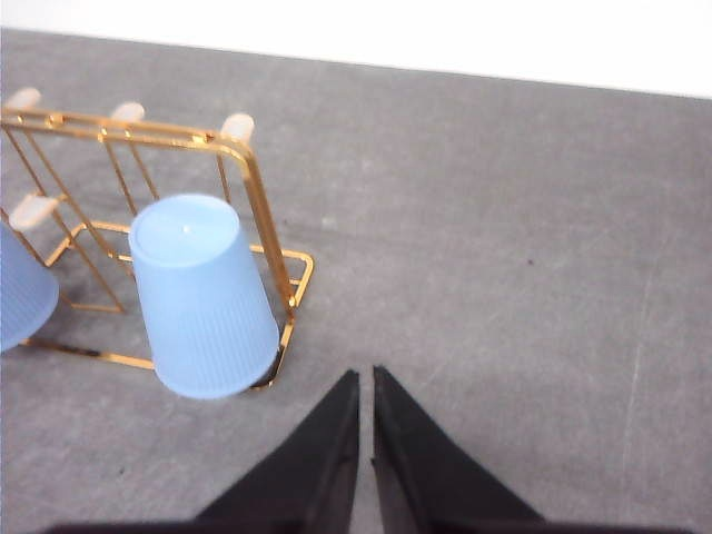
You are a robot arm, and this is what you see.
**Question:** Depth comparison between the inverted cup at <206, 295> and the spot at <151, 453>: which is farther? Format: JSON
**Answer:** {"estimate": "spot at <151, 453>"}

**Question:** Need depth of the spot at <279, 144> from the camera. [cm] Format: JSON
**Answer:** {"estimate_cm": 55}

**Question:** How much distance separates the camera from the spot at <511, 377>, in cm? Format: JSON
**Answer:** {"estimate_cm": 37}

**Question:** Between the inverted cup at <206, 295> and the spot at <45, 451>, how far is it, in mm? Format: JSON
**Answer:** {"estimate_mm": 190}

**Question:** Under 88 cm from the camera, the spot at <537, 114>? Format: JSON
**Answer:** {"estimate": true}

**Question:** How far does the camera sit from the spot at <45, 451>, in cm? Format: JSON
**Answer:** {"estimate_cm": 34}

